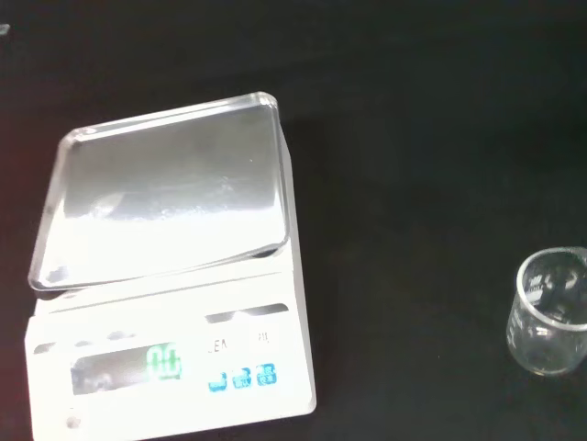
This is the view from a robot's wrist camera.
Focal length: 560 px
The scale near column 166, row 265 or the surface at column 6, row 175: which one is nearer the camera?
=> The scale near column 166, row 265
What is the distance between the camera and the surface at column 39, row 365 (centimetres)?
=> Around 37.9 cm
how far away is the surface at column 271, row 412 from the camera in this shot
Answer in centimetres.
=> Around 35.8 cm
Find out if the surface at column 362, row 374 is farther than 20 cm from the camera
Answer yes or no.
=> Yes
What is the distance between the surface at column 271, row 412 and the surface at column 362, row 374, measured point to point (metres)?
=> Around 0.068 m
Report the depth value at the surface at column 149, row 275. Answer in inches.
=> Around 15.0 in
